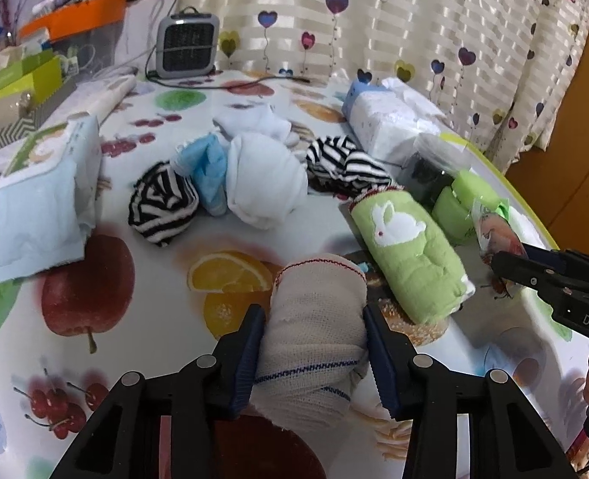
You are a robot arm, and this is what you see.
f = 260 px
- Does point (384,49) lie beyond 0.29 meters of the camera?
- yes
